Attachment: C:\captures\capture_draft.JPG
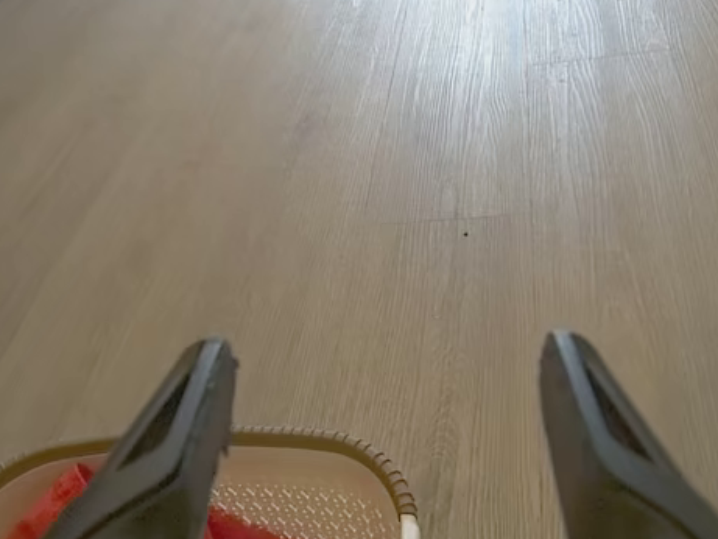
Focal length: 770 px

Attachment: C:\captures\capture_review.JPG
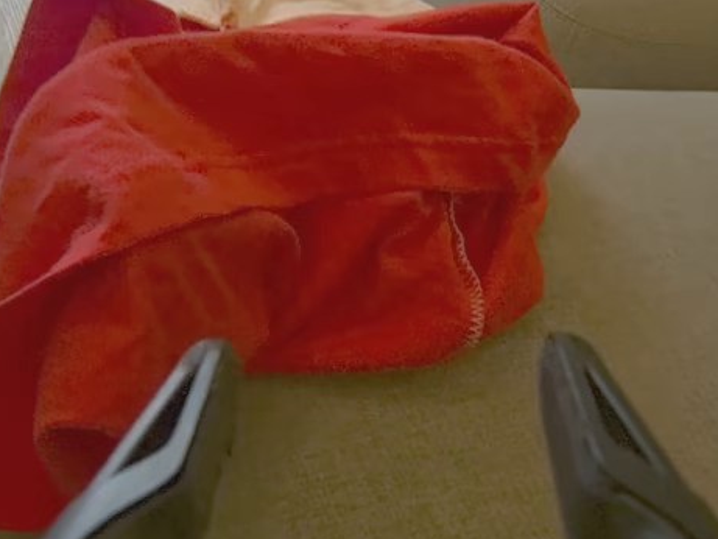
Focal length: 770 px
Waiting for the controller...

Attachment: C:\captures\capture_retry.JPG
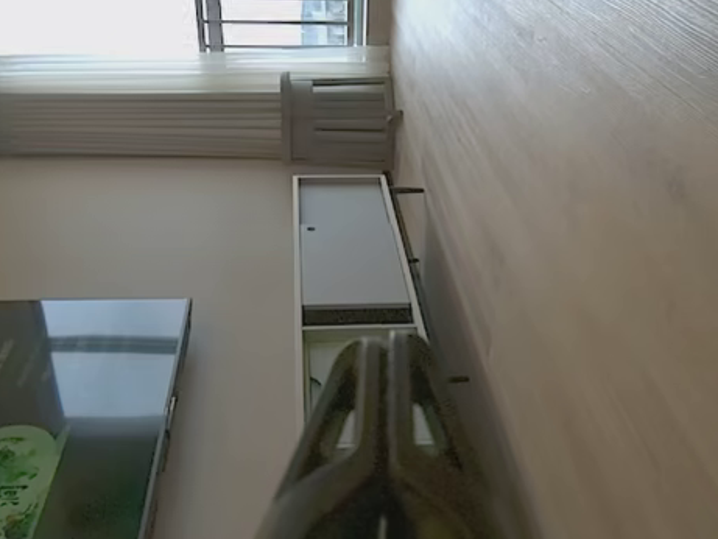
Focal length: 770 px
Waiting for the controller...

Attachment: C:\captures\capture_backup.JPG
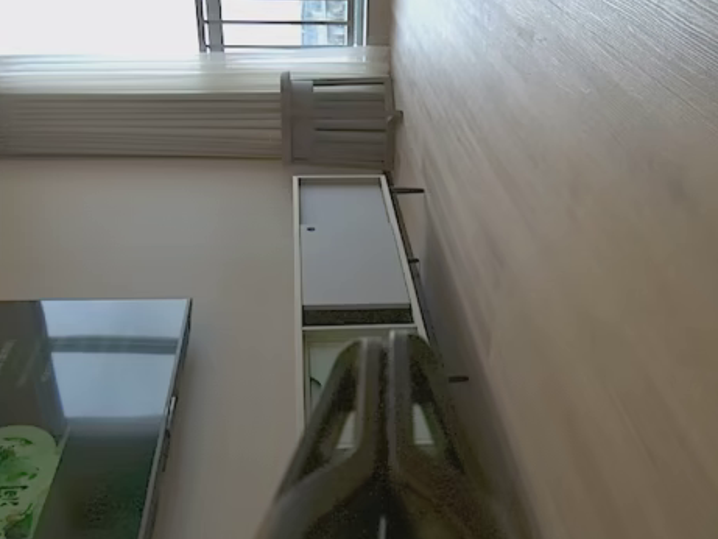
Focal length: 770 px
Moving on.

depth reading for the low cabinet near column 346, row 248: 2407 millimeters.
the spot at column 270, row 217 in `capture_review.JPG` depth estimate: 196 millimeters.
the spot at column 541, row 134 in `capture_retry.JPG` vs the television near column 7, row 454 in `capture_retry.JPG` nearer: The spot at column 541, row 134 in `capture_retry.JPG`.
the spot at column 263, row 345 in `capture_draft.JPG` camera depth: 748 millimeters.
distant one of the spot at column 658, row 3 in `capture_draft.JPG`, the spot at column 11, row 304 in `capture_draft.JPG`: The spot at column 658, row 3 in `capture_draft.JPG`.
